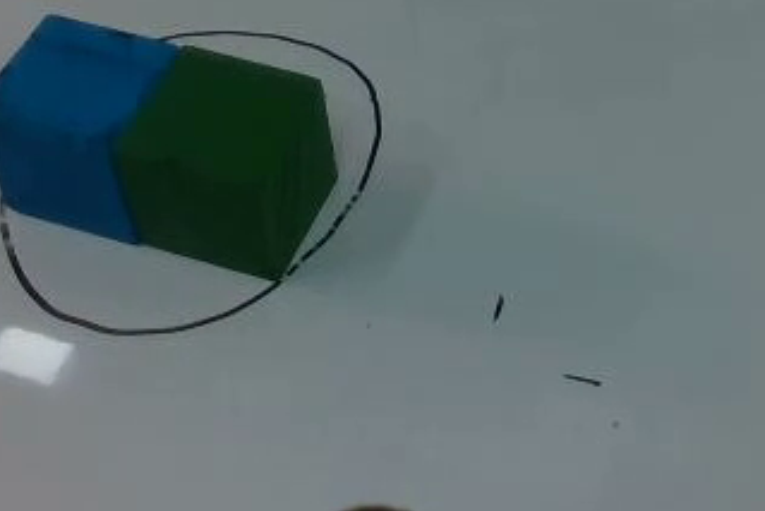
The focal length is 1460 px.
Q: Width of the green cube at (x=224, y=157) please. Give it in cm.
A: About 7.0 centimetres.
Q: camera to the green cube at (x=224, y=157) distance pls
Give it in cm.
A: About 43.7 centimetres.
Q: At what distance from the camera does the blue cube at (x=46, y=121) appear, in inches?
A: 17.5 inches from the camera.
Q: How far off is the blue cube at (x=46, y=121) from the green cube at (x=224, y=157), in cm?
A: Close to 5.7 centimetres.
